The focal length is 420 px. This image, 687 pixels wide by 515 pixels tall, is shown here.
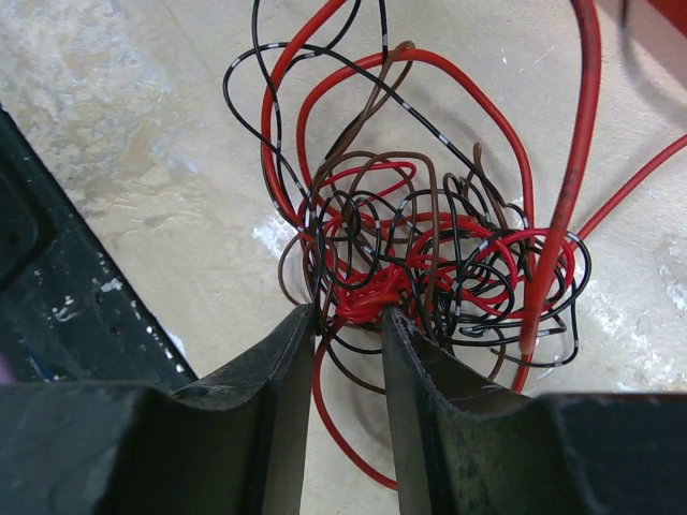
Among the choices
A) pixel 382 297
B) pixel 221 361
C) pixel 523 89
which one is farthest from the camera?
pixel 221 361

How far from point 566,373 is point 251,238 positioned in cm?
13.9

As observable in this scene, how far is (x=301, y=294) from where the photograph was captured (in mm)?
182

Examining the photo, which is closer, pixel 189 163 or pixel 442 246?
pixel 442 246

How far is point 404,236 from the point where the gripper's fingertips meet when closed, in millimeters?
38

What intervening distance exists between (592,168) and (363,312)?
0.331 ft

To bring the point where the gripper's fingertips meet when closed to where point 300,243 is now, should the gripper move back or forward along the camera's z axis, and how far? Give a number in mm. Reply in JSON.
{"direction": "forward", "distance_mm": 29}

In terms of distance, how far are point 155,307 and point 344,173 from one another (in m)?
0.11

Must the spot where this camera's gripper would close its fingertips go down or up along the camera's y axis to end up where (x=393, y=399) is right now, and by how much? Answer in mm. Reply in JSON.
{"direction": "down", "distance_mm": 18}

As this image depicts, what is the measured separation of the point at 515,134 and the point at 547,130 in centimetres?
1.4

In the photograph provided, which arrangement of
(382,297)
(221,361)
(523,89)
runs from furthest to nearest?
(221,361) > (523,89) > (382,297)

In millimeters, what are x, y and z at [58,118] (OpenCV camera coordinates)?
(-147, -73, 209)

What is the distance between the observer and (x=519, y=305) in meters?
0.15

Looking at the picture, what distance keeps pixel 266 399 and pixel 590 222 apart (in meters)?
0.14

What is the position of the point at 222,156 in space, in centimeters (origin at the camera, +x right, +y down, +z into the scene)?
(-5.8, -4.8, 18.9)

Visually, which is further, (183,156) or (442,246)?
(183,156)

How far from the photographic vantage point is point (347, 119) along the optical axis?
176 millimetres

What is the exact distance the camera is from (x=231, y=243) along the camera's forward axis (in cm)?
18.9

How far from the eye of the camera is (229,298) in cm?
18.9

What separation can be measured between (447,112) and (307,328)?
10.4 centimetres

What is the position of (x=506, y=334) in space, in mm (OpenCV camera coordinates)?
(59, 27, 160)

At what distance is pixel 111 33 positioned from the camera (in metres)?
0.20

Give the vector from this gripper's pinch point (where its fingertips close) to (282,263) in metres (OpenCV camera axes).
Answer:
(-0.029, -0.018, 0.034)

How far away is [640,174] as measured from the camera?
0.485 ft

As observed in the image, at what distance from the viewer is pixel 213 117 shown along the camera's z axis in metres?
0.19

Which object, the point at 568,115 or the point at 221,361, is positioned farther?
the point at 221,361

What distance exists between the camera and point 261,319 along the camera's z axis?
186 mm
